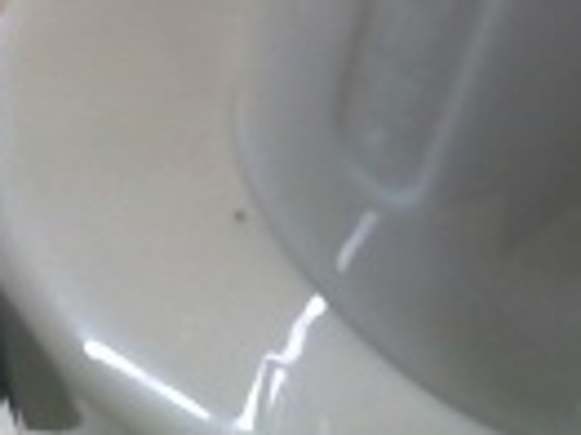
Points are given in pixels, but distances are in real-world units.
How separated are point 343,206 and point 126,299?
12mm

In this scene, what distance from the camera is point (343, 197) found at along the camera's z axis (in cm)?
4.7

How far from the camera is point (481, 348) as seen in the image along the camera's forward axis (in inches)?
1.86

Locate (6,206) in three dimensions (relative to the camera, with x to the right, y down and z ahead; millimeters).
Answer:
(-15, -1, 50)

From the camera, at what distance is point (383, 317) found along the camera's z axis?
0.049 meters

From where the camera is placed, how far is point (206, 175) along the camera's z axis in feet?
0.171

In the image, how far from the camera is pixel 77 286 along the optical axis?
48 millimetres

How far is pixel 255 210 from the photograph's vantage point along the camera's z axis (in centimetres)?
5.1

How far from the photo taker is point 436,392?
4.9cm

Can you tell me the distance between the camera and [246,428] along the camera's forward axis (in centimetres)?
4.6

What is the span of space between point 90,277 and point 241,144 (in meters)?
0.011

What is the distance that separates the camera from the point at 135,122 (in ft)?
0.175

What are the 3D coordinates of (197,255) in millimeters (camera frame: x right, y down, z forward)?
(-5, 2, 50)

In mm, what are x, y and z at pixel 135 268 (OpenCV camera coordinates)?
(-8, 2, 49)

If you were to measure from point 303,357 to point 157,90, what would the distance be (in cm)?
1.7
